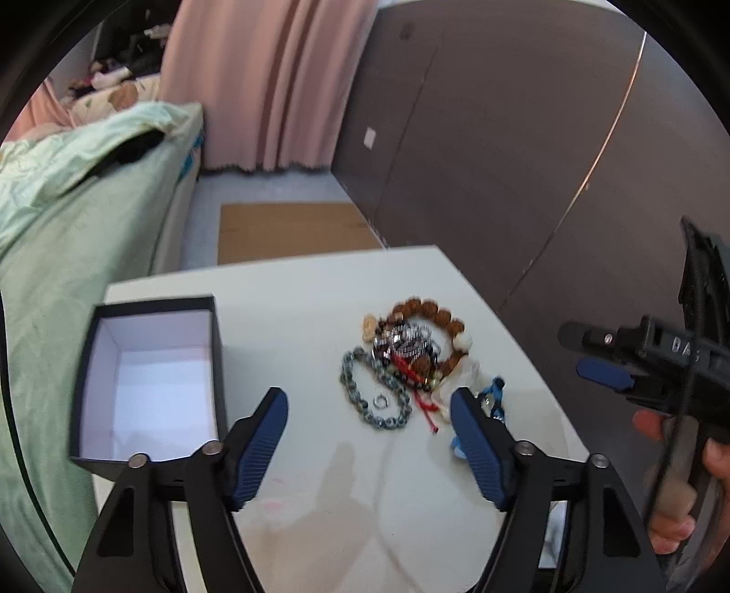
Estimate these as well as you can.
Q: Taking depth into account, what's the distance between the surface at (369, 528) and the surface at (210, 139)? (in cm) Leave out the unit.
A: 162.9
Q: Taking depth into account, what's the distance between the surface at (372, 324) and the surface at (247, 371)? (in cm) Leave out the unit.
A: 12.4
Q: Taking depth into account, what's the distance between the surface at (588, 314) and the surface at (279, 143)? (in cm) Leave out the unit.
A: 155.9
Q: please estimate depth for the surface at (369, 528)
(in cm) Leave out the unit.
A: 14.8
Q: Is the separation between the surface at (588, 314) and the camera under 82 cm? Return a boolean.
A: true
